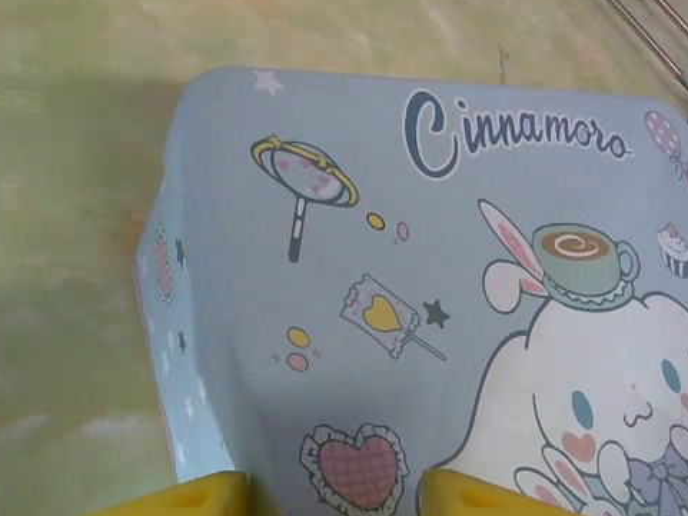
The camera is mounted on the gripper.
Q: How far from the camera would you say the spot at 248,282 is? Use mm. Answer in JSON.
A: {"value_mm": 97}
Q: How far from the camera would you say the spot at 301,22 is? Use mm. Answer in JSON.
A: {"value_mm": 237}
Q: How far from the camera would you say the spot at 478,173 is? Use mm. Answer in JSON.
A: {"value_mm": 134}
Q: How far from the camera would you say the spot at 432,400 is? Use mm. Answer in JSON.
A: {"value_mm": 102}
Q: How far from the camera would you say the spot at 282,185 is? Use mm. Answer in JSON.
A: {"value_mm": 108}
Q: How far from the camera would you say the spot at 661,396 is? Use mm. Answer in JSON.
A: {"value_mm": 133}
